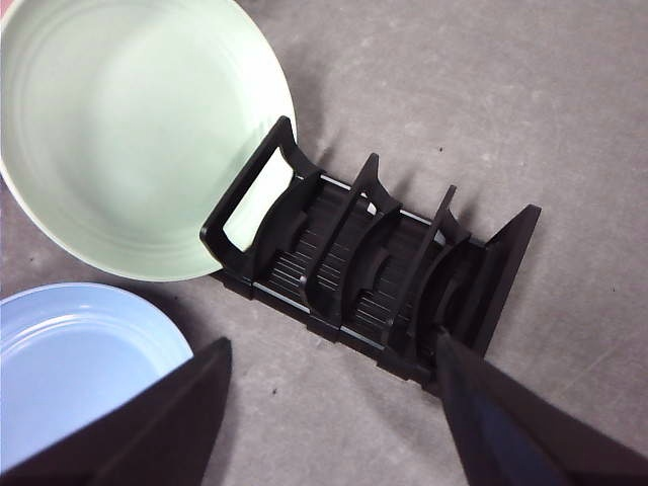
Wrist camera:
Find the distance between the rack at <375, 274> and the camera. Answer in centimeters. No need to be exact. 33 centimeters.
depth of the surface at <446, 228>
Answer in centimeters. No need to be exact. 32 centimeters.
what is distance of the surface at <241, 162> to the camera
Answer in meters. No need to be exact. 0.34 meters.
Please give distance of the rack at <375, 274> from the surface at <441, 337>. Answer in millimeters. 206 millimeters.
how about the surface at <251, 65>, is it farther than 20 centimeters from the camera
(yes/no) Yes.
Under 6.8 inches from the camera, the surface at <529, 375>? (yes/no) No.
